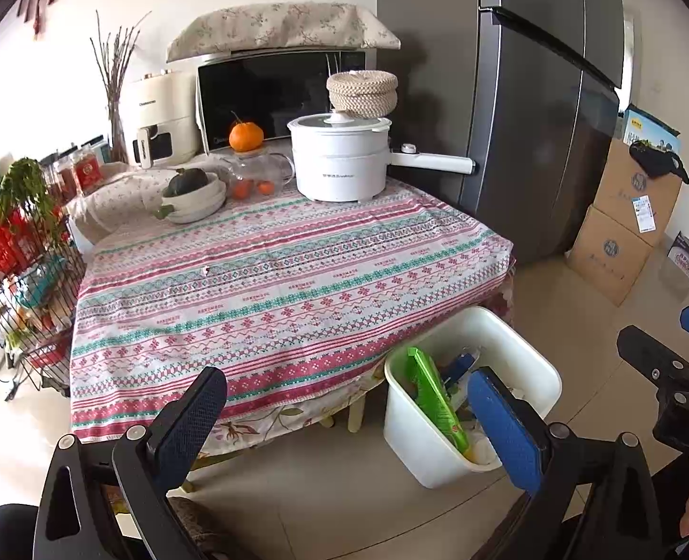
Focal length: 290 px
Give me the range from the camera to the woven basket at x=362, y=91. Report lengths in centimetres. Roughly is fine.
I'd estimate 53 cm.
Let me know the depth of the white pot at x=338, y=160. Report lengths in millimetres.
About 556 mm.
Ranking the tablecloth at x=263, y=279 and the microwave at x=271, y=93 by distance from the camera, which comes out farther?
The microwave lies farther out.
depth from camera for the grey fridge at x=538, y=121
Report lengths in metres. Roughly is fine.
Close to 0.58 m.
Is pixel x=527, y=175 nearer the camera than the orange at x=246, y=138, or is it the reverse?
the orange at x=246, y=138
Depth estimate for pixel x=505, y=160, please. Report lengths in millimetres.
About 614 mm from the camera.
